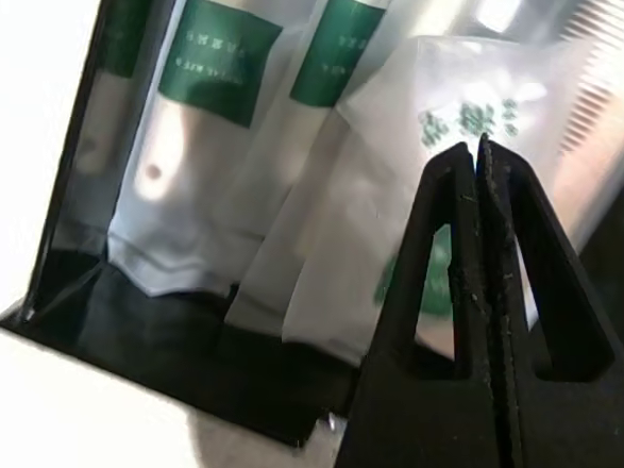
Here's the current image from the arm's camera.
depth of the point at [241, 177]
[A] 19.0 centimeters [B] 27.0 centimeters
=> A
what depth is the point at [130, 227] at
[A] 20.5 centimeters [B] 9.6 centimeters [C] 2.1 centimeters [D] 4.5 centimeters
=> A
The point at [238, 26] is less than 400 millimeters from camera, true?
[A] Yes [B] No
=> A
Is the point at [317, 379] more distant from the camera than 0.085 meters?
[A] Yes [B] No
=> A
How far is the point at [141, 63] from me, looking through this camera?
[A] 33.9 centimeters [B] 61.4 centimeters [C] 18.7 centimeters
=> C
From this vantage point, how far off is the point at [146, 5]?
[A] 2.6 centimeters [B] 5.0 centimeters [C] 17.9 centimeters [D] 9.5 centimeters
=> C
